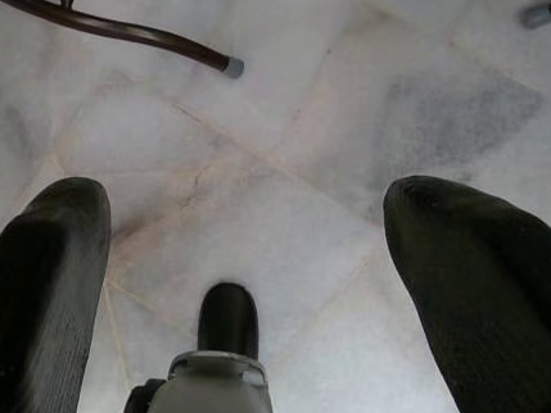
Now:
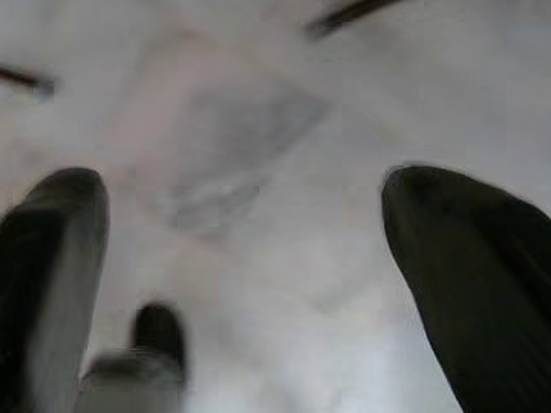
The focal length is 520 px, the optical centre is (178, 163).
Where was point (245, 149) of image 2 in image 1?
[455, 143]
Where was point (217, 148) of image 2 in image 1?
[423, 140]
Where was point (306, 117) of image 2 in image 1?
[523, 112]
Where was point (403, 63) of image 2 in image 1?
out of view
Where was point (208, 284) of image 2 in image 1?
hidden
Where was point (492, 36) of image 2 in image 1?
out of view
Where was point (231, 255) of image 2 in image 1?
hidden
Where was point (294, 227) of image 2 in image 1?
hidden
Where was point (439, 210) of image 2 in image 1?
on the gripper
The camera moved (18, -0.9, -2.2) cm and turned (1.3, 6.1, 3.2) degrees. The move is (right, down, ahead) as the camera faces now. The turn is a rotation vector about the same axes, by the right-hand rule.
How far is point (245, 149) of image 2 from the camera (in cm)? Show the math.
Same point in image 1: (455, 143)
Lens distortion: small
With the camera's turn undone = (455, 143) rotated by (-1.3, -6.1, -3.2) degrees = (386, 142)
Parallax in x = 386 - 245 = 141 px
Pixels from centre = 386 - 178 = 208 px
Depth = (focal length · move right - pixels from centre · move ahead) / parallax = (520 · 18 - 208 · (-2.2)) / 141 = (9360 - (-457.6)) / 141 = 9817.6 / 141 = 69.6 cm
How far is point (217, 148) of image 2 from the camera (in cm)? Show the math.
Same point in image 1: (423, 140)
Lens distortion: small
With the camera's turn undone = (423, 140) rotated by (-1.3, -6.1, -3.2) degrees = (357, 141)
Parallax in x = 357 - 217 = 140 px
Pixels from centre = 357 - 178 = 179 px
Depth = (focal length · move right - pixels from centre · move ahead) / parallax = (520 · 18 - 179 · (-2.2)) / 140 = (9360 - (-393.8)) / 140 = 9753.8 / 140 = 69.7 cm
